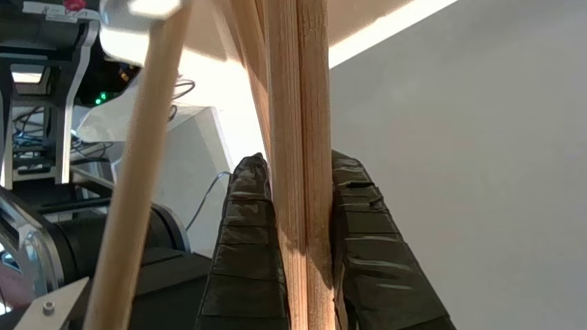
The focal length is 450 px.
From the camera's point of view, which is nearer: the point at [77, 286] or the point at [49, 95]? The point at [77, 286] is nearer the lens.
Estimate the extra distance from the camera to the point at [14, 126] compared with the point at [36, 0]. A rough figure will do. It's 14 cm farther away.
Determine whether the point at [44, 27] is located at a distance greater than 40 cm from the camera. yes
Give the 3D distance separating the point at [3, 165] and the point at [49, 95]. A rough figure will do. I get 13 cm.
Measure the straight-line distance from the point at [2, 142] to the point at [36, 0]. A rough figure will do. ~23 cm
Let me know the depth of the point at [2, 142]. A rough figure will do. Somewhere near 64 cm.
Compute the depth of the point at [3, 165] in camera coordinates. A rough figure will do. I'd estimate 64 cm.
